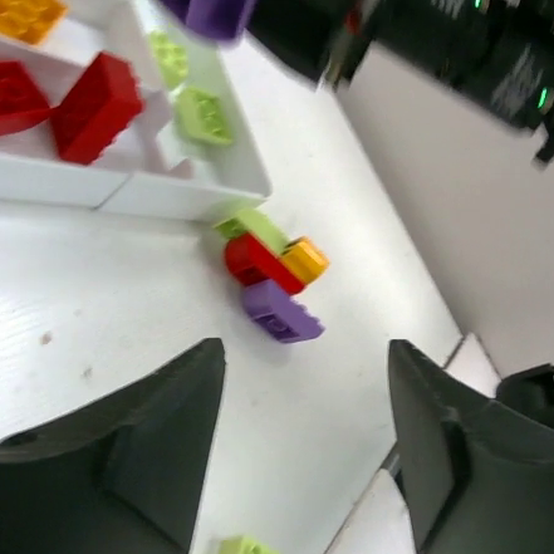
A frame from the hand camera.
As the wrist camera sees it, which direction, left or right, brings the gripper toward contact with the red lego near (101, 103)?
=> left
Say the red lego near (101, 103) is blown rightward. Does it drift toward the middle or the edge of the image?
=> the middle
